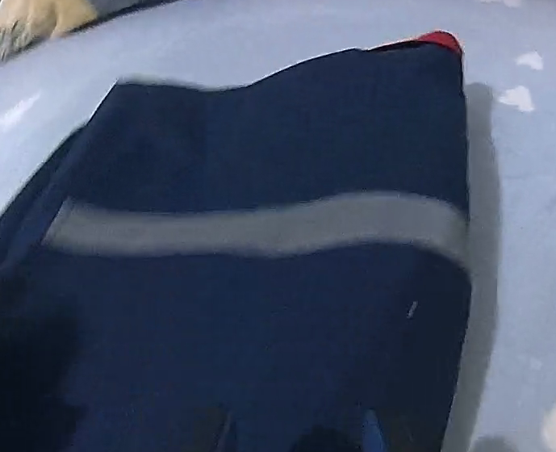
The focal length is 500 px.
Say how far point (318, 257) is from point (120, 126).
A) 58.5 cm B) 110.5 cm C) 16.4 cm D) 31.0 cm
C)
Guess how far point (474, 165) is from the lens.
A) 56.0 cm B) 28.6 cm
B)
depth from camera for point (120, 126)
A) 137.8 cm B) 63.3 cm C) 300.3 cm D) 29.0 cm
D)
